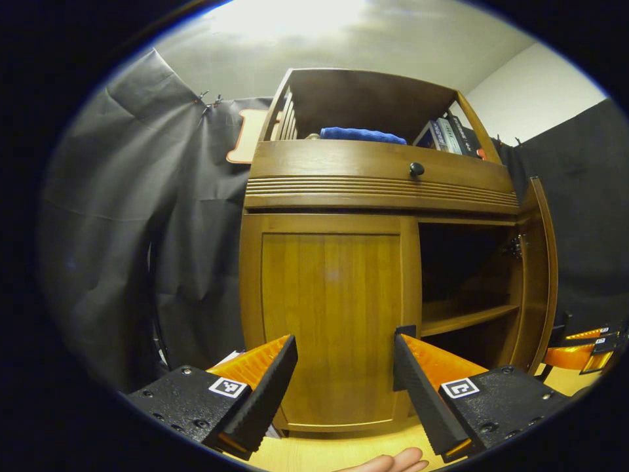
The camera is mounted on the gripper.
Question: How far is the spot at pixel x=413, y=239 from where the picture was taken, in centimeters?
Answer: 28.7

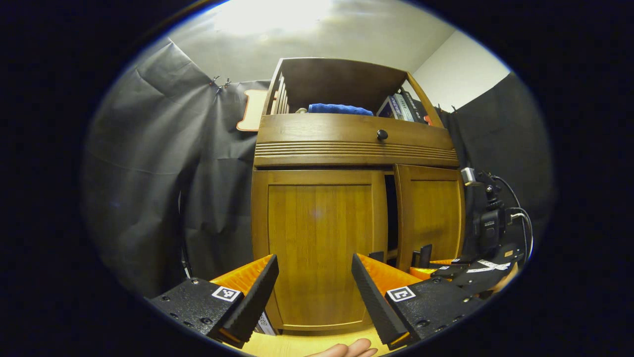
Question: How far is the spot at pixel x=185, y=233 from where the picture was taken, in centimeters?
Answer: 43.1

